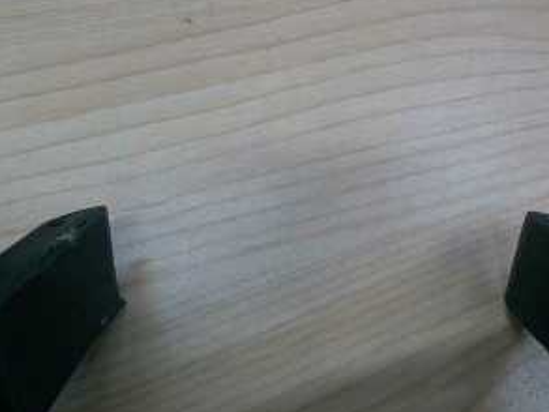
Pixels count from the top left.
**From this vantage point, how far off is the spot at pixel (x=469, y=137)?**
12.5 cm.

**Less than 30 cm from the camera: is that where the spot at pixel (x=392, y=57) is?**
yes

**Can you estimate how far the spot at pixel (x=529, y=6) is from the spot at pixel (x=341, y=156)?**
About 9.5 cm.

